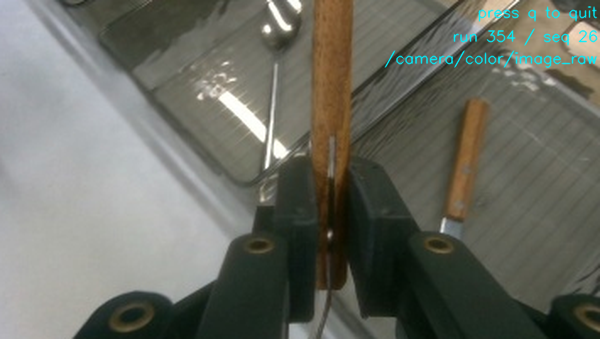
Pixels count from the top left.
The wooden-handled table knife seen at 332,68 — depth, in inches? 3.1
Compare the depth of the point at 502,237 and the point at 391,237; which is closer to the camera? point at 391,237
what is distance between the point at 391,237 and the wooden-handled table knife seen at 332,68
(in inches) 1.5
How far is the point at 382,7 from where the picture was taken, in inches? 13.3
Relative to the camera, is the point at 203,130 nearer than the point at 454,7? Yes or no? no
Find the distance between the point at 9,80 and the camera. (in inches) 12.4
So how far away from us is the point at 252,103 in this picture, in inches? 11.8
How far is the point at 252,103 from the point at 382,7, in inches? 6.1
